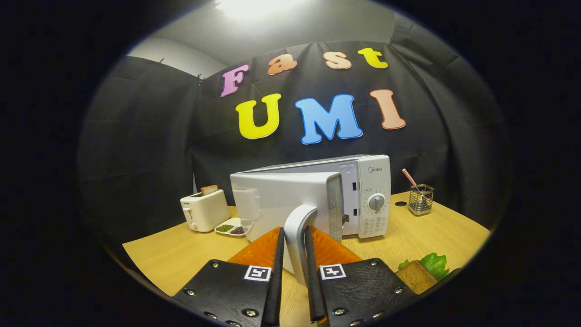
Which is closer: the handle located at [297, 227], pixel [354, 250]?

handle located at [297, 227]

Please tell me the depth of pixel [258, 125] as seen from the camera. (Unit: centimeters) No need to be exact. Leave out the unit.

81

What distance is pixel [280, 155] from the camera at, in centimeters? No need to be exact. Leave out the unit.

79

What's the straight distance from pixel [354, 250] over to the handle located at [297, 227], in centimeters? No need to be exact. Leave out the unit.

26

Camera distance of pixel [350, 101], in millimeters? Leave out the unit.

684

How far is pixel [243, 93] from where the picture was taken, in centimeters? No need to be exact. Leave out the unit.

84

